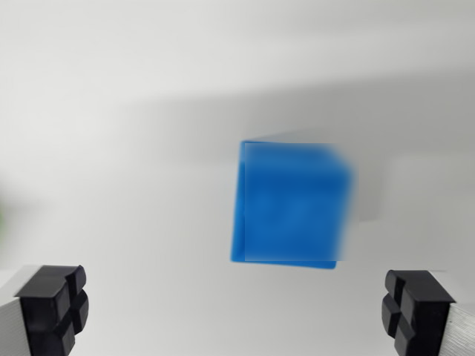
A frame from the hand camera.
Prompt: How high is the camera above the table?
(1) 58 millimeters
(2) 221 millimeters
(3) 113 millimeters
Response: 2

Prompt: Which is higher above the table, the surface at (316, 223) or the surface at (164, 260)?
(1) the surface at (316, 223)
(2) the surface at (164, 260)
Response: 1

